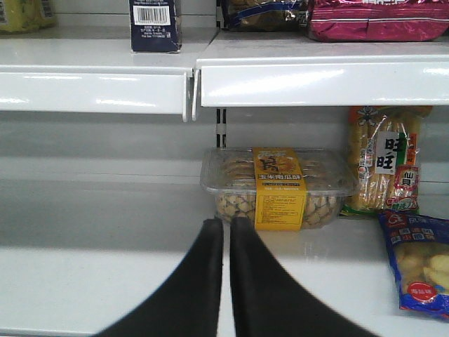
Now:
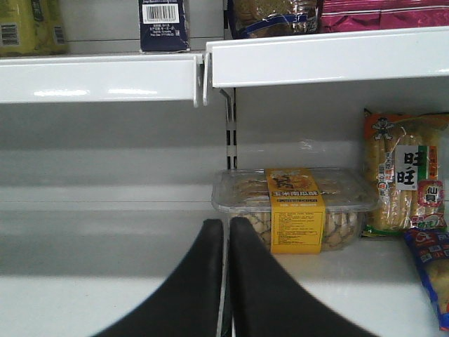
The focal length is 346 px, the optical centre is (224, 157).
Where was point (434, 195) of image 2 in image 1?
[410, 180]
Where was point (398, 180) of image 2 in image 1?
[378, 165]
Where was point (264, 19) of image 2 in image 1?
[256, 5]
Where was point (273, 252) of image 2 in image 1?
[257, 229]
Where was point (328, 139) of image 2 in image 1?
[315, 121]
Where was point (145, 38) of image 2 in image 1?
[136, 39]
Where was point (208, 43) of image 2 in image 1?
[197, 60]
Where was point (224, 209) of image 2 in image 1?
[212, 191]
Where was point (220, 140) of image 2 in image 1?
[210, 119]
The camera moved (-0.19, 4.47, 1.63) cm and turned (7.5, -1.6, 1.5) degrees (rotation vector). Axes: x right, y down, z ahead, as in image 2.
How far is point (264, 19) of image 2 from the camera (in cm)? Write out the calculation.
Match in image 1: (256, 5)
Lens distortion: small
Without the rotation = (256, 5) rotated by (-7.5, 1.6, -1.5) degrees = (261, 55)
Disparity in y = 55 - 19 = 36 px
Pixels from centre = 55 - 157 = -102 px
Depth = (focal length · move down - pixels from centre · move ahead) / disparity = (346 · 4.47 - (-102) · 1.63) / 36 = (1546.62 - (-166.26)) / 36 = 1712.88 / 36 = 47.6 cm
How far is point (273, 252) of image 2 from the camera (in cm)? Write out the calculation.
Match in image 1: (257, 229)
Lens distortion: small
Without the rotation = (257, 229) rotated by (-7.5, 1.6, -1.5) degrees = (271, 277)
Disparity in y = 277 - 252 = 25 px
Pixels from centre = 277 - 157 = 120 px
Depth = (focal length · move down - pixels from centre · move ahead) / disparity = (346 · 4.47 - 120 · 1.63) / 25 = (1546.62 - 195.6) / 25 = 1351.02 / 25 = 54.0 cm
